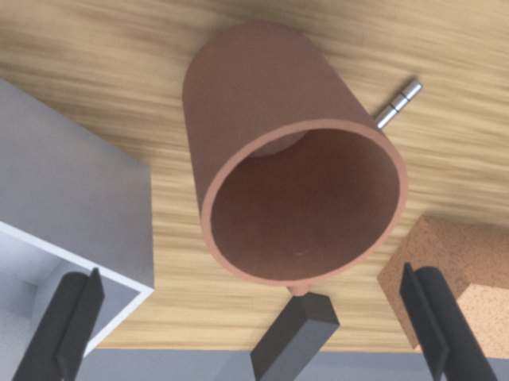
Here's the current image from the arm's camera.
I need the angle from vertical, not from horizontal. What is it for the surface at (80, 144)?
0 degrees
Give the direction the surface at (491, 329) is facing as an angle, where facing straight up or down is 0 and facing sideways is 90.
0 degrees
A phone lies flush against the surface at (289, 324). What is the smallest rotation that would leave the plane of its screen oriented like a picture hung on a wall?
0 degrees
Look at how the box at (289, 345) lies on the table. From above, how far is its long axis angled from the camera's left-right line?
63 degrees
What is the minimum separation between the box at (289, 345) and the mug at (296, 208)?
3.1 inches
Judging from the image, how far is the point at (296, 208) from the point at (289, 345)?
5.5 inches
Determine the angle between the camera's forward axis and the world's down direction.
39 degrees
